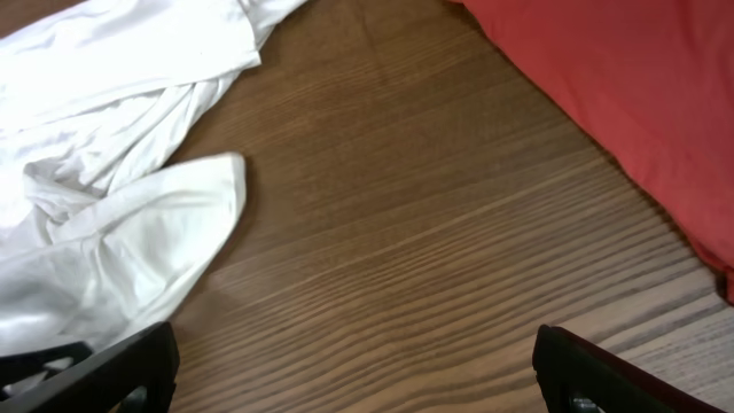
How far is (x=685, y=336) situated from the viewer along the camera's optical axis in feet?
0.913

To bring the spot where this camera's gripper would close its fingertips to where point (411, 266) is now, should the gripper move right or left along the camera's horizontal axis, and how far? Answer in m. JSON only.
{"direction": "right", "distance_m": 0.039}

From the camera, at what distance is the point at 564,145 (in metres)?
0.302

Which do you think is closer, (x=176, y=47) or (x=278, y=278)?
(x=278, y=278)

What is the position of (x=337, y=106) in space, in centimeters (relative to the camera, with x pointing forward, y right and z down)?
(32.2, -2.2, -8.6)

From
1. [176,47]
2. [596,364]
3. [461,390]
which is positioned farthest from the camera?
[176,47]

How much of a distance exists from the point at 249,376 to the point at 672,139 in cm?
39.0

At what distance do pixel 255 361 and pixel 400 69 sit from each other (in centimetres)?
27.4

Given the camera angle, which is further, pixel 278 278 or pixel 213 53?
pixel 213 53

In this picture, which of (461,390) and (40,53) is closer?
(461,390)

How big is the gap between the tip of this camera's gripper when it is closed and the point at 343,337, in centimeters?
21.7

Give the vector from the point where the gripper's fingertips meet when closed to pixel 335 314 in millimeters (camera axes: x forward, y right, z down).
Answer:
(207, -23, 54)

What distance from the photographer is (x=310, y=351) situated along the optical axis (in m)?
0.300

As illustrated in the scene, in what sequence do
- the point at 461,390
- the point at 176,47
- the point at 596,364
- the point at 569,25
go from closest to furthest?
the point at 596,364, the point at 461,390, the point at 569,25, the point at 176,47

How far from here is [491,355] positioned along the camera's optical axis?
288mm

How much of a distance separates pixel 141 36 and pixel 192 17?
51 millimetres

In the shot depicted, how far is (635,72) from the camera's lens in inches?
11.90

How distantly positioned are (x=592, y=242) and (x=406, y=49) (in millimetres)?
220

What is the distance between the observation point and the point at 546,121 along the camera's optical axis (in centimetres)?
30.5

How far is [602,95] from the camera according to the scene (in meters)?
0.302

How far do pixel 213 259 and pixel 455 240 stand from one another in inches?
8.00

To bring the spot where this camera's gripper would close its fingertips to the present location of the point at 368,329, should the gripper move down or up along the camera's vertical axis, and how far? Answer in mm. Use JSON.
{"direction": "down", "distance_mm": 65}

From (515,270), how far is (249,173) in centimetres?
23.4

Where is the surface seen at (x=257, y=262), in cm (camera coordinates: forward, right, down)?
(31.2, -8.9, 4.8)

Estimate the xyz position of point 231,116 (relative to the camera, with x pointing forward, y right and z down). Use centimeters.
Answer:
(32.9, -11.8, -7.9)

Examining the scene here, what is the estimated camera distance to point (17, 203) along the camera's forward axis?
337 millimetres

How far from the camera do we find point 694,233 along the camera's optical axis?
0.280m
